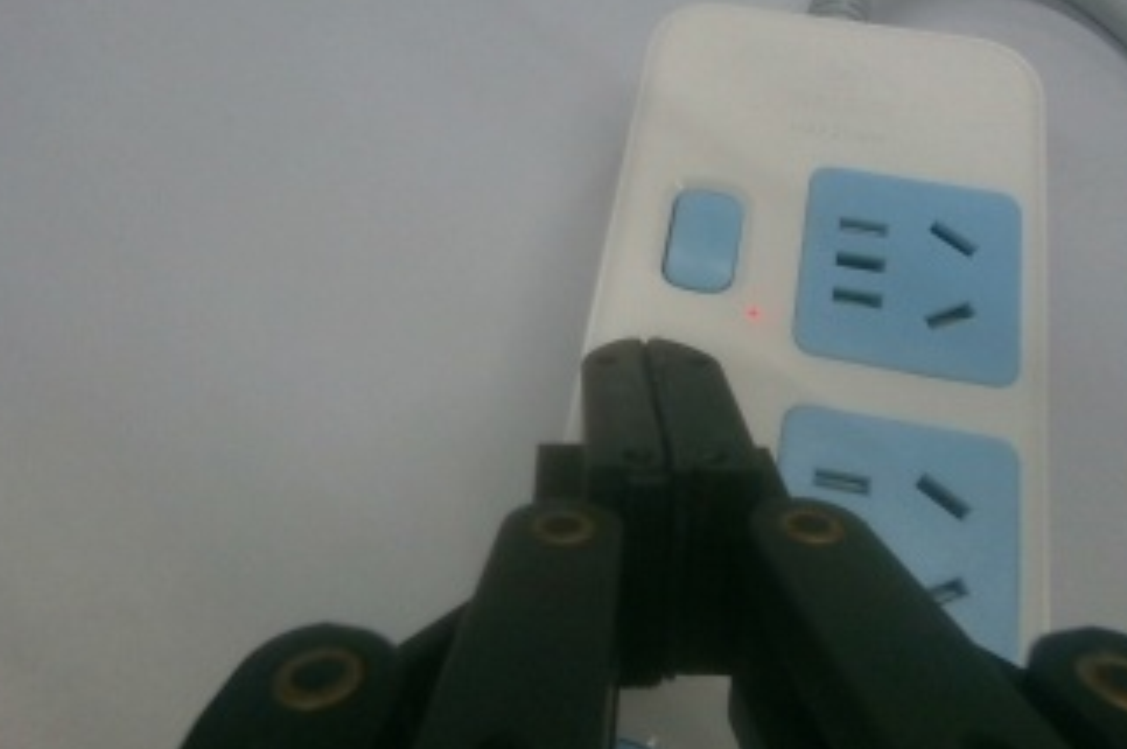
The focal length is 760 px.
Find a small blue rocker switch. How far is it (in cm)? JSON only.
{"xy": [705, 239], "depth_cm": 12.4}
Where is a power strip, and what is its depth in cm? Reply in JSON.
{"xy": [869, 285], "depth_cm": 12.0}
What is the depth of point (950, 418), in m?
0.112
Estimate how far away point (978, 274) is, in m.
0.120
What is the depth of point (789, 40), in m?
0.138
